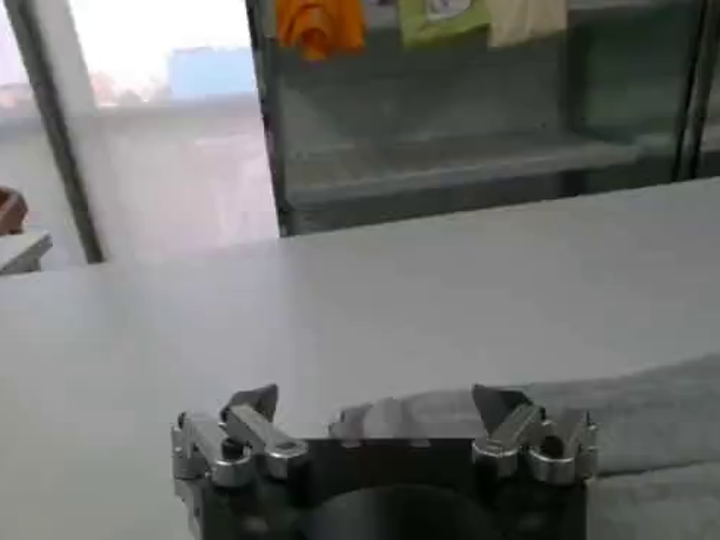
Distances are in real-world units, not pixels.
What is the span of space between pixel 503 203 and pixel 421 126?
36.3 cm

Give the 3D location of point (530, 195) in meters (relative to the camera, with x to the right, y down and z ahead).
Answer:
(0.552, -0.240, 1.587)

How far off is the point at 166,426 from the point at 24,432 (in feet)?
0.308

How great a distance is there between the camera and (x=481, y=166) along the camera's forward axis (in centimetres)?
119.3

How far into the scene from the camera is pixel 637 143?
1261 millimetres

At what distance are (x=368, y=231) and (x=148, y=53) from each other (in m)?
1.286

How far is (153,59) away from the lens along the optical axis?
1.508 meters

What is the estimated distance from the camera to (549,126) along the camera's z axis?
1551 millimetres

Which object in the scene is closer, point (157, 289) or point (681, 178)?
point (157, 289)

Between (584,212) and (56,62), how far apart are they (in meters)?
1.621

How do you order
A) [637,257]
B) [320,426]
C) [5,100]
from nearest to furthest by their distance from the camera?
[320,426], [637,257], [5,100]

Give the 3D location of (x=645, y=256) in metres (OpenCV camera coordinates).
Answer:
(0.270, -0.013, 0.462)

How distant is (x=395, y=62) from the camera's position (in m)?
1.410

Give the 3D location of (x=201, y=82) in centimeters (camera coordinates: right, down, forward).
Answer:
(-51.0, -60.1, 154.6)

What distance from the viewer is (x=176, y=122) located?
1.582 m

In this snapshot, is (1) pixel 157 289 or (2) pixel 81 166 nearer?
(1) pixel 157 289

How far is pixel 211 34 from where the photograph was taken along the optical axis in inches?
58.90

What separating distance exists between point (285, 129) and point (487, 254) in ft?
3.531

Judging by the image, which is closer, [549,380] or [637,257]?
[549,380]

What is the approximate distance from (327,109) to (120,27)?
2.289ft

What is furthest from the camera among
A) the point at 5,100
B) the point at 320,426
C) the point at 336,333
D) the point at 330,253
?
the point at 5,100

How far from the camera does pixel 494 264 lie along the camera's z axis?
47.6cm

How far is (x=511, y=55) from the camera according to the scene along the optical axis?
1.456m
